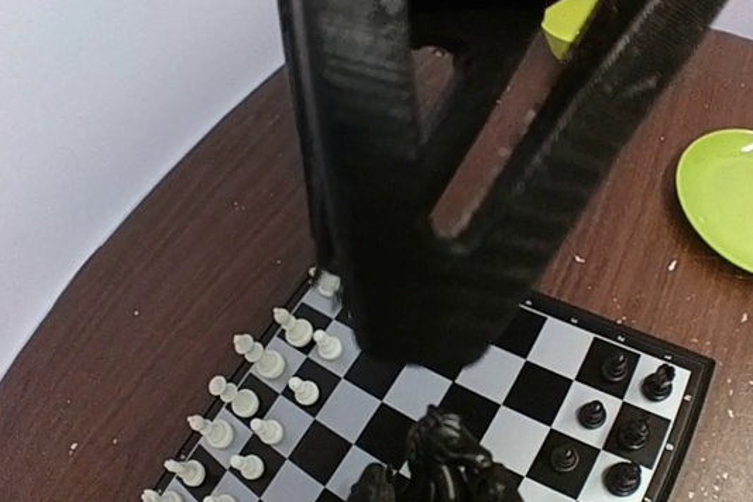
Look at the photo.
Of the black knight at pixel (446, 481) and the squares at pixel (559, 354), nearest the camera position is the black knight.
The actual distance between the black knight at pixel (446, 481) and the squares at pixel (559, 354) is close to 8 in.
